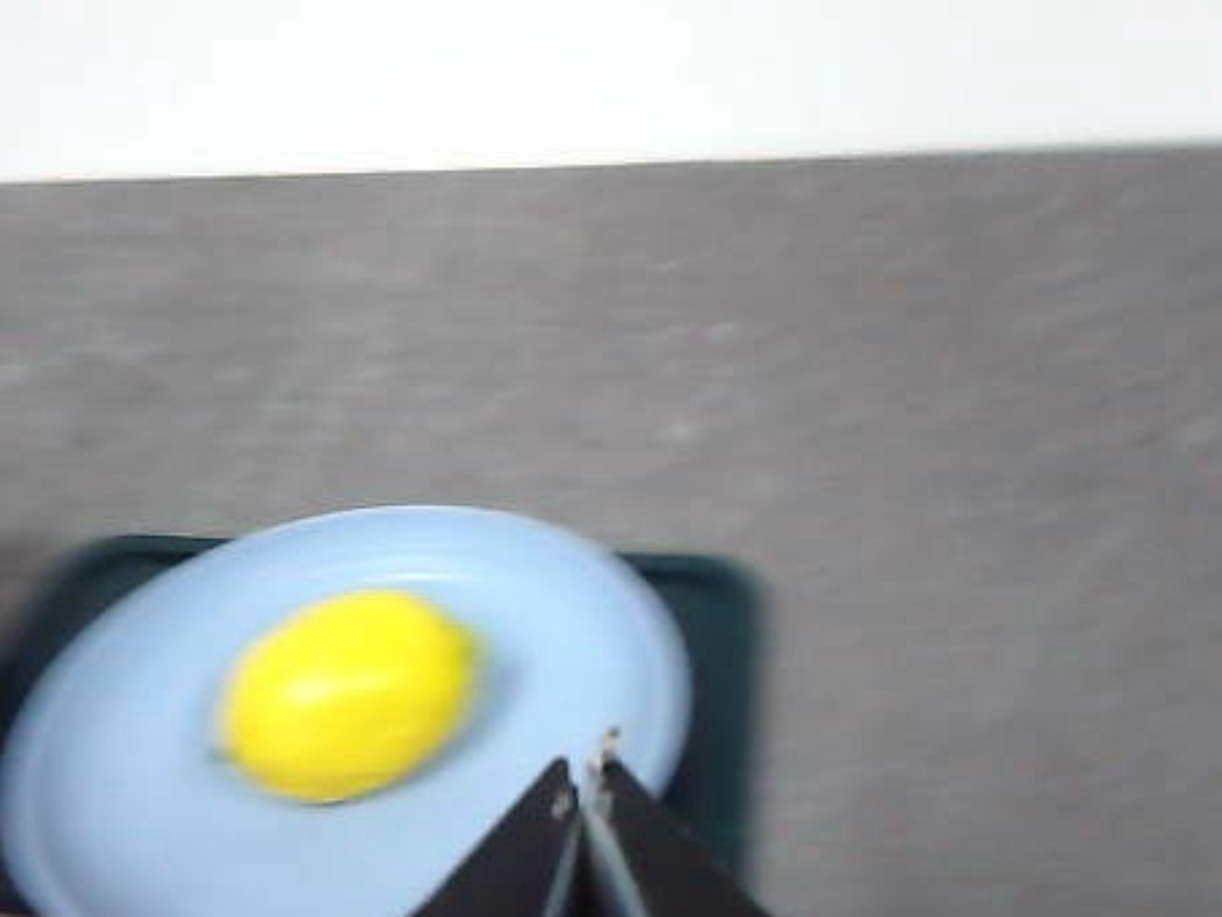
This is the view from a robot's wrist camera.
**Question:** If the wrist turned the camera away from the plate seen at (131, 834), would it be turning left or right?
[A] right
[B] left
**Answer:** [A] right

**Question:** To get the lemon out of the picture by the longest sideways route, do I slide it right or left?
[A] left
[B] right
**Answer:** [B] right

